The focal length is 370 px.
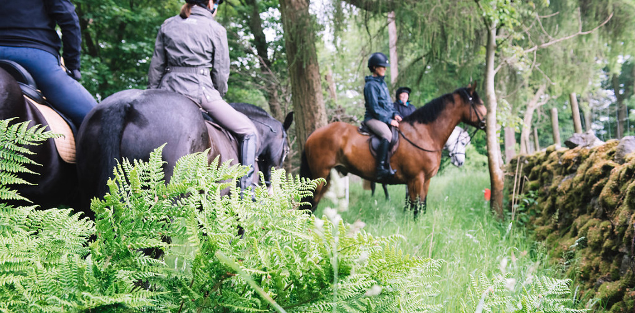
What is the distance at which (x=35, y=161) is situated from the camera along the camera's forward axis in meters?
2.22

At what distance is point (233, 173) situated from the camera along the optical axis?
70 cm

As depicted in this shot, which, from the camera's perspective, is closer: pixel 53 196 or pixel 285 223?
pixel 285 223

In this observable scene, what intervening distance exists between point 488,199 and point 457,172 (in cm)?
999

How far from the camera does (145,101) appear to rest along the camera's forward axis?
2.40m

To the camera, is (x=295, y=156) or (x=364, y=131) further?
(x=295, y=156)

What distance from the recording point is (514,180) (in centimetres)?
601

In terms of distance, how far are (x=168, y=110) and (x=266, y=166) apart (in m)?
2.27

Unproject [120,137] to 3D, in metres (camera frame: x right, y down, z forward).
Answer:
(-1.23, -0.12, 2.30)

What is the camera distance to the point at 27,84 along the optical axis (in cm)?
249

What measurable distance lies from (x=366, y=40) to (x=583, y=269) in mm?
5762

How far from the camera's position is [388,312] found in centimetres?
61

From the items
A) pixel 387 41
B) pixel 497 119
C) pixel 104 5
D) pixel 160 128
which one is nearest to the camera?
pixel 160 128

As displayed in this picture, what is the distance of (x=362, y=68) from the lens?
31.1 ft

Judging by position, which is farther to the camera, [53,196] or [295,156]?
[295,156]

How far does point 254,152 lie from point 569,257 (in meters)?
2.96

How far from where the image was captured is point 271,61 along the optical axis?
40.6 ft

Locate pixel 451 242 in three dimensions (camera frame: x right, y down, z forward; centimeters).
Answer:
(128, 82, 351)

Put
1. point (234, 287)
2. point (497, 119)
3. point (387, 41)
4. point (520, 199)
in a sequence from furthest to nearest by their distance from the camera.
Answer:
point (387, 41)
point (497, 119)
point (520, 199)
point (234, 287)

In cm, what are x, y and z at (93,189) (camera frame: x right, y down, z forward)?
(-141, 20, 230)

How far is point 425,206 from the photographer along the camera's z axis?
6375 millimetres

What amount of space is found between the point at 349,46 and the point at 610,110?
843 inches

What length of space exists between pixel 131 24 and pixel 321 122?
8.47m
